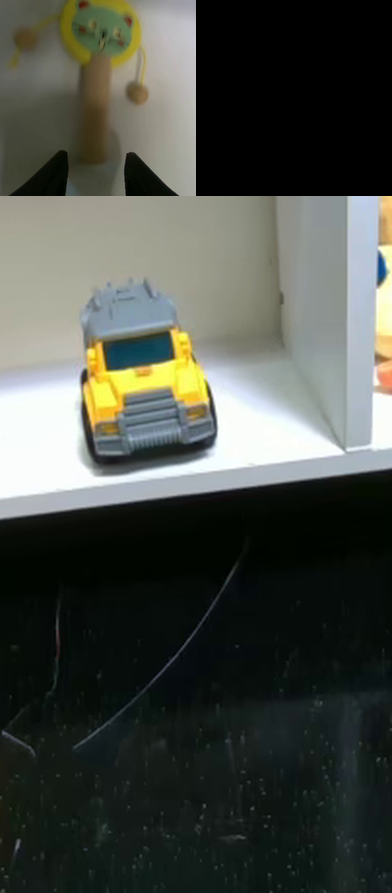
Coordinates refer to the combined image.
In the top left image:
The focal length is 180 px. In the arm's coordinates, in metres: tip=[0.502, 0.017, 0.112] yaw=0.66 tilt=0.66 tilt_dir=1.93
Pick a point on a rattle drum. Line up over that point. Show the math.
Rattle drum: pixel (98, 32)
Spot straight below the gripper: (87, 147)
Offset right in the image: about 0.003 m
Offset up in the image: about 0.082 m
Image right, in the arm's axes = (cos(yaw), sin(yaw)) = (cos(0.66), sin(0.66)) = (0.790, 0.613)
Image up, in the arm's axes = (-sin(yaw), cos(yaw)) = (-0.613, 0.790)
Move = offset right * image right + offset up * image up = 0.003 * (0.790, 0.613) + 0.082 * (-0.613, 0.790) = (-0.048, 0.067) m
New position = tip + move = (0.502, 0.017) + (-0.048, 0.067) = (0.454, 0.084) m
Distance to move = sqrt((-0.048)^2 + 0.067^2) = 0.082 m
Lined up before the move (within 0.02 m)? 0.082 >= 0.02, so no
